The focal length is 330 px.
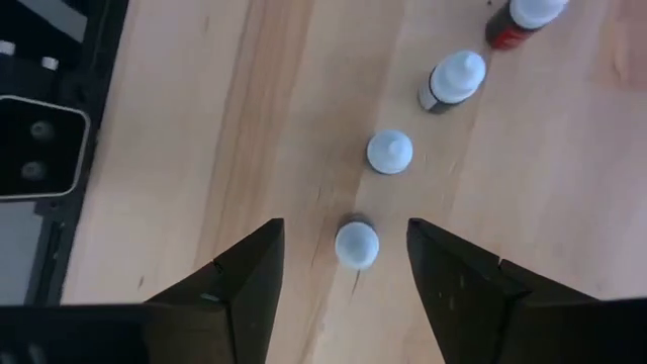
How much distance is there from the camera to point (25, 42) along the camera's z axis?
155 millimetres

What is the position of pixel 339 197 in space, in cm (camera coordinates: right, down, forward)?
(0.8, 0.8, 16.3)

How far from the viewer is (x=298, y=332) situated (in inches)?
6.53

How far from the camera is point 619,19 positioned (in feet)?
0.489

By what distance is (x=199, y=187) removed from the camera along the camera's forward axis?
17.0cm

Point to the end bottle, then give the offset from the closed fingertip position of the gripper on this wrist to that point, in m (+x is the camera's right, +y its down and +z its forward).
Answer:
(356, 243), offset (0.002, 0.005, 0.015)

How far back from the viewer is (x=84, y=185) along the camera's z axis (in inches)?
6.89

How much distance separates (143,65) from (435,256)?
0.563 ft

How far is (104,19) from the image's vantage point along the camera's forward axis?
0.567ft

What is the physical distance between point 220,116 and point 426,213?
0.373ft

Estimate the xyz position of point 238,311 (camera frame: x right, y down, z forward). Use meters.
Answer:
(-0.016, 0.024, 0.060)

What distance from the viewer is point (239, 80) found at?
6.58 inches

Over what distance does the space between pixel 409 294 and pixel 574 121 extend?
0.112 meters

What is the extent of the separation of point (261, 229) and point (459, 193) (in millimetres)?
104

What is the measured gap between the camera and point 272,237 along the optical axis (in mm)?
89
